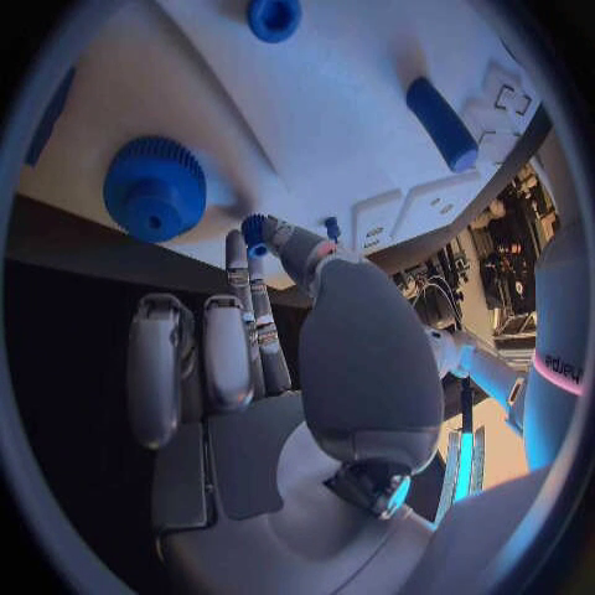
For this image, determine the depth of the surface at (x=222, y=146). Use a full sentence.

The surface at (x=222, y=146) appears at a camera distance of 6.8 centimeters.

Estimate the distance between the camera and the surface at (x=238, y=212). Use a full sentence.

Looking through the camera, the surface at (x=238, y=212) is about 11.9 centimeters away.

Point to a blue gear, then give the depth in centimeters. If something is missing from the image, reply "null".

(x=153, y=189), 5.5 centimeters

